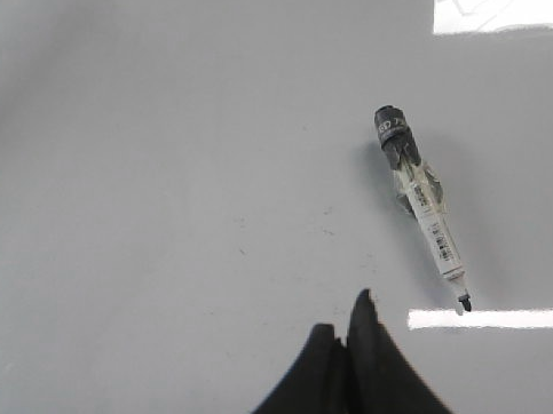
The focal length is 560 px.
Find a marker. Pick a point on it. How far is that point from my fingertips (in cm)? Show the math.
Where the fingertips would meet: pixel (349, 397), depth ≈ 11.6 cm
Marker: pixel (417, 185), depth ≈ 34.0 cm
Forward = object depth - fingertip depth = 34.0 - 11.6 = 22.4 cm
Right of the fingertips ≈ 4.0 cm
Down from the fingertips ≈ -6.4 cm
Straight-line distance = √(forward² + right² + down²) = √(22.4² + 4.0² + (-6.4)²) = 23.6 cm
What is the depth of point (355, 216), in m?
0.363
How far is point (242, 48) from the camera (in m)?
0.399
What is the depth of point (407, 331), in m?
0.343
